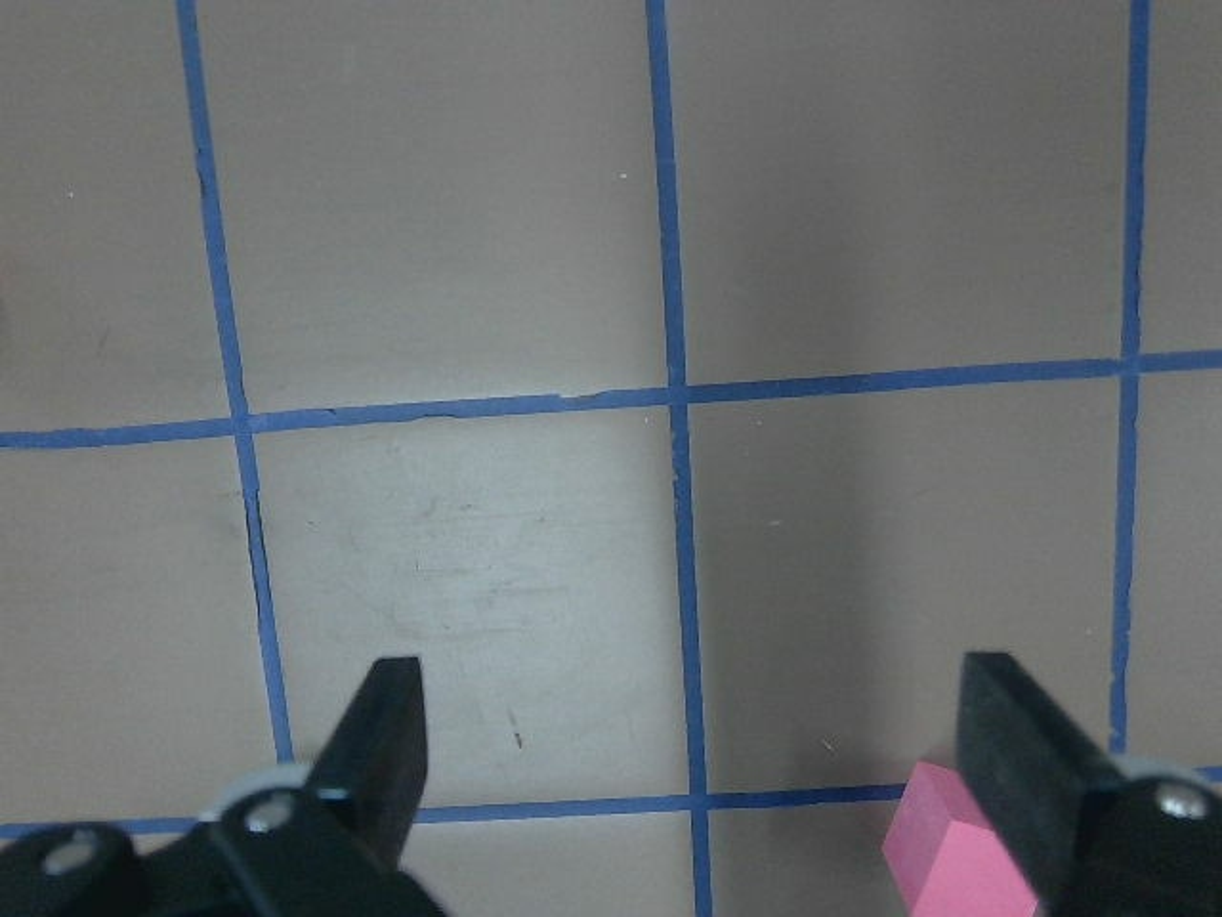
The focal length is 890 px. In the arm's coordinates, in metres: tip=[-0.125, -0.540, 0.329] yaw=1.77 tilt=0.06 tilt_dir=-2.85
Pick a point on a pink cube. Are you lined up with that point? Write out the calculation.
Pink cube: at (955, 841)
Where the gripper would land: (666, 439)
Gap right in the picture ≈ 0.143 m
Gap up in the picture ≈ -0.197 m
Picture right, in the arm's axes = (cos(yaw), sin(yaw)) = (cos(1.77), sin(1.77)) = (-0.198, 0.980)
Picture up, in the arm's axes = (-sin(yaw), cos(yaw)) = (-0.980, -0.198)
Move = gap right * picture right + gap up * picture up = 0.143 * (-0.198, 0.980) + (-0.197) * (-0.980, -0.198) = (0.165, 0.179) m
New position = tip + move = (-0.125, -0.540) + (0.165, 0.179) = (0.040, -0.361) m
Length of the move = sqrt(0.165^2 + 0.179^2) = 0.243 m
Lined up (within 0.02 m)? 0.243 >= 0.02, so no
